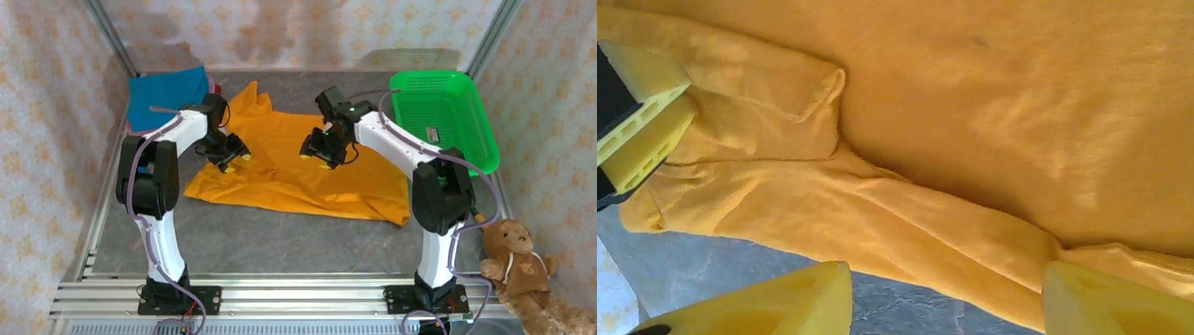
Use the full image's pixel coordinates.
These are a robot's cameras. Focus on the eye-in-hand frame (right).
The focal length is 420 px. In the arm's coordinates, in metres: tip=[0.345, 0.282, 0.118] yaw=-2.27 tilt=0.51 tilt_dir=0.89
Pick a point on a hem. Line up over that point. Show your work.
Hem: at (920, 234)
Going straight down, the gripper lands at: (1064, 116)
Gap right in the image ≈ -0.064 m
Gap up in the image ≈ -0.080 m
Image right, in the arm's axes = (cos(yaw), sin(yaw)) = (cos(-2.27), sin(-2.27)) = (-0.644, -0.765)
Image up, in the arm's axes = (-sin(yaw), cos(yaw)) = (0.765, -0.644)
Move = gap right × image right + gap up × image up = -0.064 × (-0.644, -0.765) + (-0.080) × (0.765, -0.644) = (-0.020, 0.100) m
Target = tip + move = (0.345, 0.282) + (-0.020, 0.100) = (0.325, 0.382) m
Length of the move = √((-0.020)² + 0.100²) = 0.102 m
Lined up to begin with (within 0.02 m)? 0.102 ≥ 0.02, so no
